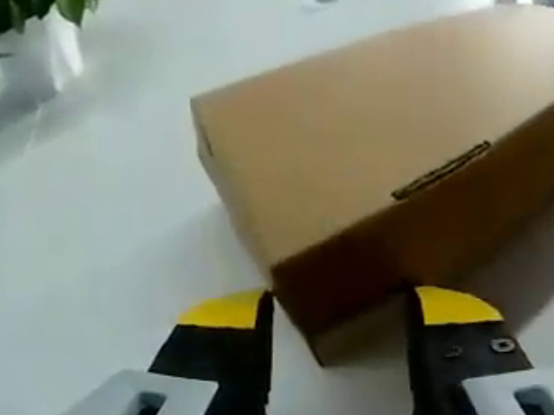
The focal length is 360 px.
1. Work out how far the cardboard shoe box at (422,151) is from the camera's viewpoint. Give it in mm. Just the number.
107
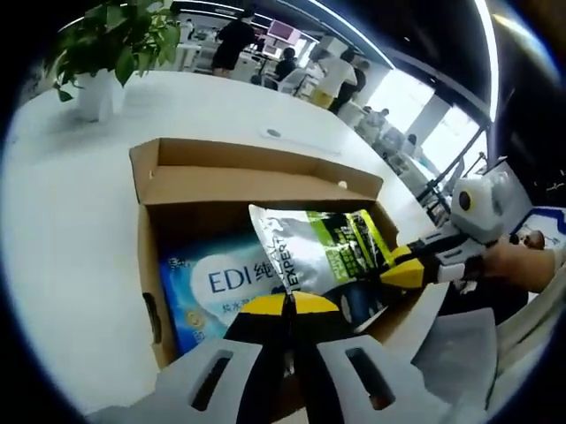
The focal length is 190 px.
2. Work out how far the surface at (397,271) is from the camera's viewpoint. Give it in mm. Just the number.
159
